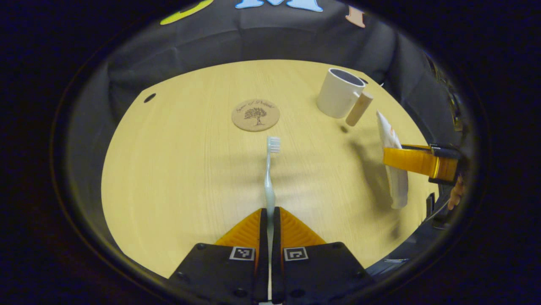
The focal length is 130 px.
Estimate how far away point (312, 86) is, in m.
0.353
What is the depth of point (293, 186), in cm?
20.1
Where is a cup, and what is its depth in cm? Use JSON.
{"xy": [342, 87], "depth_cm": 20.5}
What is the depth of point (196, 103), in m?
0.293
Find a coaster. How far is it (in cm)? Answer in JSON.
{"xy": [256, 113], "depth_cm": 27.3}
